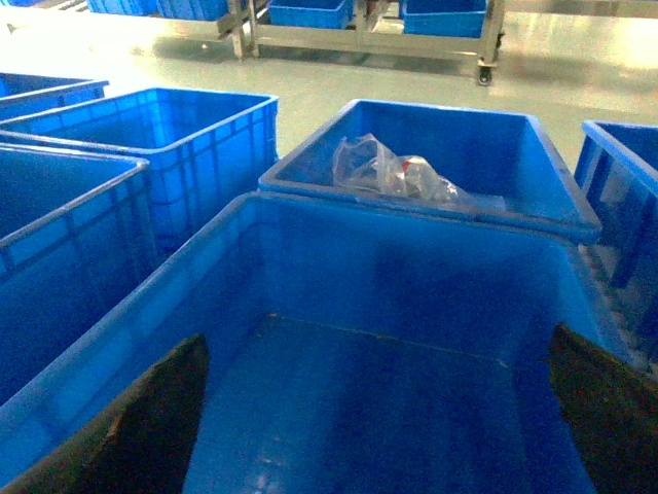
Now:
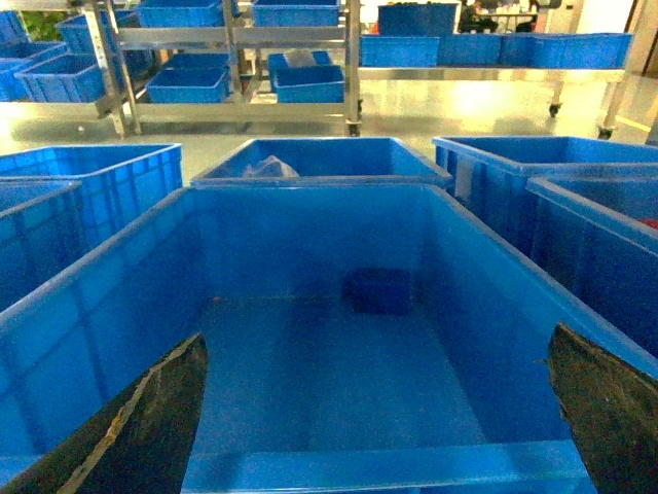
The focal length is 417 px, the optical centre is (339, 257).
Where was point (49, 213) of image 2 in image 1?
[109, 203]
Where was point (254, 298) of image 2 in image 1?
[315, 325]
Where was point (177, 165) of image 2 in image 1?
[271, 121]
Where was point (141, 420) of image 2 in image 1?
on the gripper
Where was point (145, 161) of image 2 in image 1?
[232, 123]
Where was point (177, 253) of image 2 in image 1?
[225, 284]
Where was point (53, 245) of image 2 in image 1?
[112, 237]
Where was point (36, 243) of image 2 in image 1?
[91, 239]
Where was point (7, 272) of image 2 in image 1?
[54, 277]
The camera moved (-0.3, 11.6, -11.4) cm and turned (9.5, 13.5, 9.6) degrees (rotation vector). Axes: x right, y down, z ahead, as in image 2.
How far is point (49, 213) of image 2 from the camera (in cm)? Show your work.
In image 1: (109, 203)
Lens distortion: small
With the camera's turn undone = (109, 203) rotated by (-9.5, -13.5, -9.6) degrees = (-42, 325)
Disparity in y = 325 - 213 = 112 px
Pixels from centre = 325 - 257 = 68 px
Depth = (focal length × move down - pixels from centre × move ahead) / disparity = (417 × 11.6 - 68 × (-11.4)) / 112 = (4837.2 - (-775.2)) / 112 = 5612.4 / 112 = 50.1 cm
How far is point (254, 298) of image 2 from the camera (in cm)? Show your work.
In image 1: (315, 325)
Lens distortion: small
With the camera's turn undone = (315, 325) rotated by (-9.5, -13.5, -9.6) degrees = (229, 415)
Disparity in y = 415 - 298 = 117 px
Pixels from centre = 415 - 257 = 158 px
Depth = (focal length × move down - pixels from centre × move ahead) / disparity = (417 × 11.6 - 158 × (-11.4)) / 117 = (4837.2 - (-1801.2)) / 117 = 6638.4 / 117 = 56.7 cm
